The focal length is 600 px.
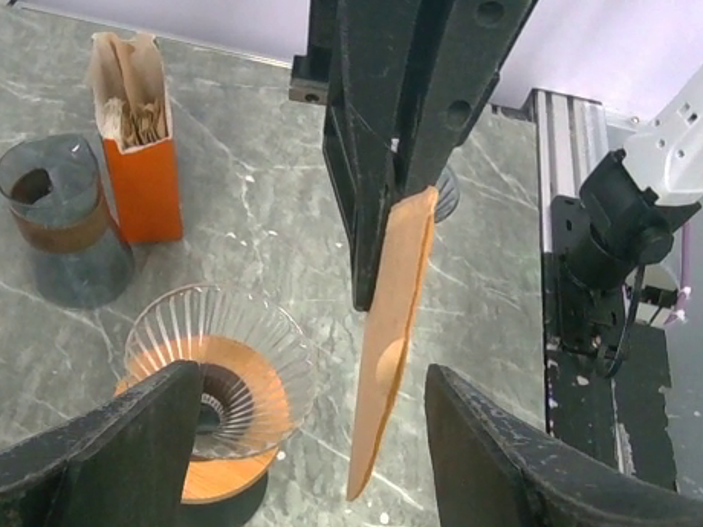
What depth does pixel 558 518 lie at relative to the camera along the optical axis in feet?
0.23

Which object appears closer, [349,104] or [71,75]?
[349,104]

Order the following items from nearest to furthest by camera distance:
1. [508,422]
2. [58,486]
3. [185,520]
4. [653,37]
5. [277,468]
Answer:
[58,486] → [508,422] → [185,520] → [277,468] → [653,37]

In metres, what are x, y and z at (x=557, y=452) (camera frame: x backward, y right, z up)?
(-0.092, 0.032, -0.030)

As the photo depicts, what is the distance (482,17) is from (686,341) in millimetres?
545

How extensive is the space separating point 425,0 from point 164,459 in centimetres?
14.5

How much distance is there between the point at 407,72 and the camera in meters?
0.20

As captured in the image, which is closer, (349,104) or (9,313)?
(349,104)

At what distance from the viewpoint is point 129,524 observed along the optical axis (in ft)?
0.33

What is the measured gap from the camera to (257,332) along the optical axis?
33.2cm

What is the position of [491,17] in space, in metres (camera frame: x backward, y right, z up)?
(-0.174, 0.039, 0.069)

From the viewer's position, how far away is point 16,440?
44.3cm

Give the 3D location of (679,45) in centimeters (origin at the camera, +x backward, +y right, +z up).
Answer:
(-73.8, 39.0, 25.9)

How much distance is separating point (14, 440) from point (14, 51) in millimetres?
479

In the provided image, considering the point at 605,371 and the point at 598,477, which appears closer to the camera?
the point at 598,477

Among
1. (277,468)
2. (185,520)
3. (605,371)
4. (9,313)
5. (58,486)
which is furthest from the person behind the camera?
(605,371)

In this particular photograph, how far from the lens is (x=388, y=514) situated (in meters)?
0.46

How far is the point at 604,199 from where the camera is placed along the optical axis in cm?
53.3

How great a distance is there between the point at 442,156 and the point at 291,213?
42.6 cm

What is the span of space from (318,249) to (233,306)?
276mm

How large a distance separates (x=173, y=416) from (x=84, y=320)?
43.4cm

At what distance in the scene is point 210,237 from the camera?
0.59 metres

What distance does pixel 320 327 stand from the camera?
547mm
